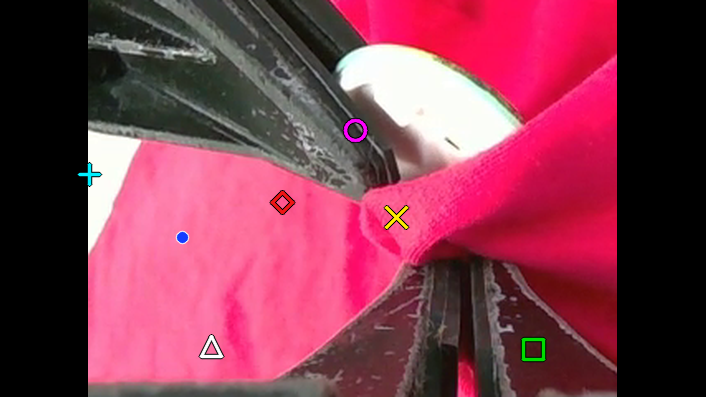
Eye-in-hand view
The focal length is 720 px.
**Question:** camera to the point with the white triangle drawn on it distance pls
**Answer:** roughly 35.9 cm

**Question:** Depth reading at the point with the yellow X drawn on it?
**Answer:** roughly 11.7 cm

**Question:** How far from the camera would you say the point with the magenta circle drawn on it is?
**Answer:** roughly 12.4 cm

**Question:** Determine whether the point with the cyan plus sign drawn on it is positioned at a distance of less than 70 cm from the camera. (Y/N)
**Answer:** Y

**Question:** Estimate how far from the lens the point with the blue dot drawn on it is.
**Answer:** roughly 38.6 cm

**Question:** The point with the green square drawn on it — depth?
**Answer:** roughly 8.4 cm

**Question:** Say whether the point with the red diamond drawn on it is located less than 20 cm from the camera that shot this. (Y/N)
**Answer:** N

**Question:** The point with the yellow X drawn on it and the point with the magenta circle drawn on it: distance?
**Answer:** roughly 1.8 cm

